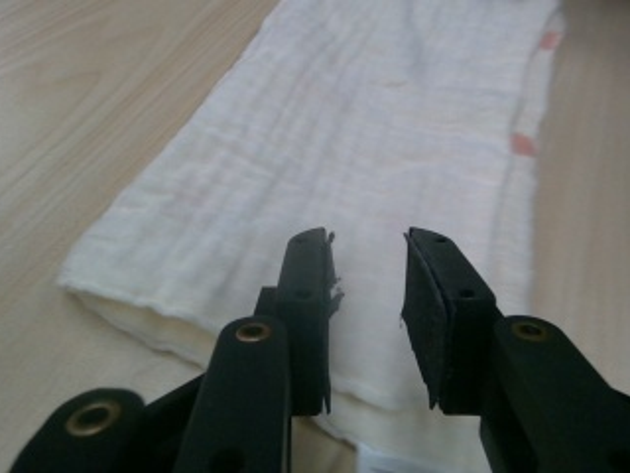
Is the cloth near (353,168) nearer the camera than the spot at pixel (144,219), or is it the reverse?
spot at pixel (144,219)

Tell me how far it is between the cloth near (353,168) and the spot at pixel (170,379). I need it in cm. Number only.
10.1

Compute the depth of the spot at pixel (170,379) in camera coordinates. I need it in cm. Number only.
12.5

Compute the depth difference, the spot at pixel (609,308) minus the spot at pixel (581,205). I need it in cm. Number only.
-2.5

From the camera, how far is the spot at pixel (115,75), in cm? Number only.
18.3

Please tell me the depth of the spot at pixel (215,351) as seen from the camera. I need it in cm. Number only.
6.6

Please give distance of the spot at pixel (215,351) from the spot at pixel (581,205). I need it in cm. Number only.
18.2

